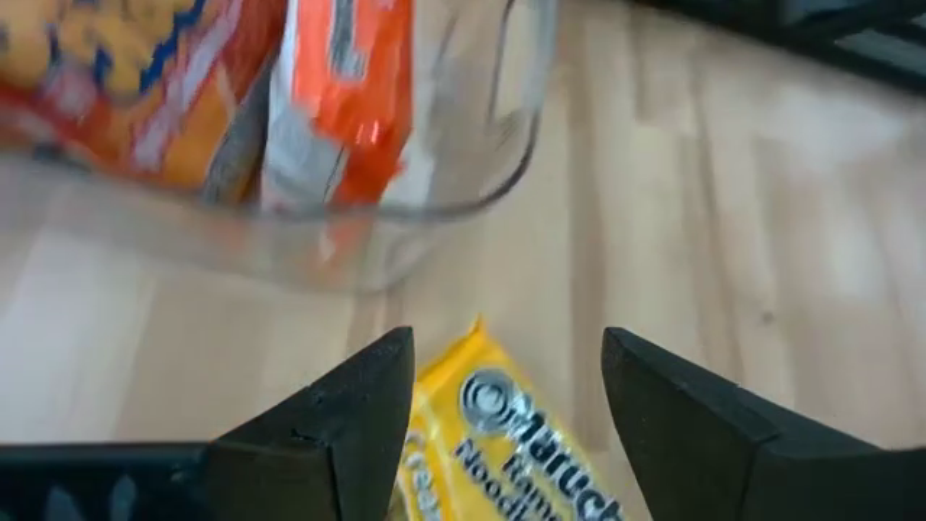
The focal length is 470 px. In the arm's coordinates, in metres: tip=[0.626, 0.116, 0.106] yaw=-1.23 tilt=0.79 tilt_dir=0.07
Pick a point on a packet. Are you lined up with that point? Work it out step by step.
Packet: pixel (498, 433)
Spot straight below the gripper: (448, 388)
Offset right in the picture: about 0.019 m
Offset up in the picture: about -0.015 m
Picture right, in the arm's axes = (cos(yaw), sin(yaw)) = (cos(-1.23), sin(-1.23)) = (0.334, -0.942)
Picture up, in the arm's axes = (-sin(yaw), cos(yaw)) = (0.942, 0.334)
Move = offset right * picture right + offset up * picture up = 0.019 * (0.334, -0.942) + (-0.015) * (0.942, 0.334) = (-0.008, -0.023) m
New position = tip + move = (0.626, 0.116) + (-0.008, -0.023) = (0.618, 0.093) m
Length of the move = sqrt((-0.008)^2 + (-0.023)^2) = 0.024 m
Lined up (within 0.02 m)? 0.024 >= 0.02, so no
